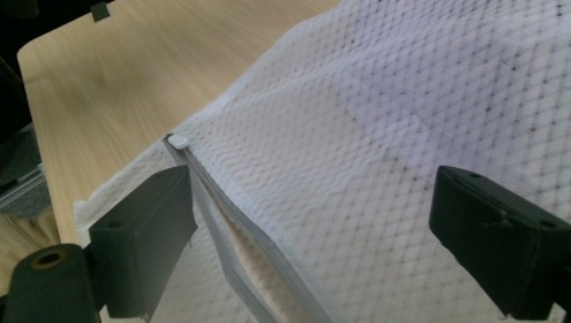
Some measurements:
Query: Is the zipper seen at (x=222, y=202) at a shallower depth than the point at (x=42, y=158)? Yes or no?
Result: Yes
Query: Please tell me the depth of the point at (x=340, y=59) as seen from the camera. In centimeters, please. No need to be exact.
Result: Approx. 22 centimeters
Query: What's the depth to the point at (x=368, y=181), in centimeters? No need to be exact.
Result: Approx. 17 centimeters
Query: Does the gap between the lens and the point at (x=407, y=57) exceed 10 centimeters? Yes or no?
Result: Yes
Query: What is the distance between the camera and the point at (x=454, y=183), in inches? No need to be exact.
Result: Approx. 3 inches
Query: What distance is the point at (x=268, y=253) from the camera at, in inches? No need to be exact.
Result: Approx. 6 inches
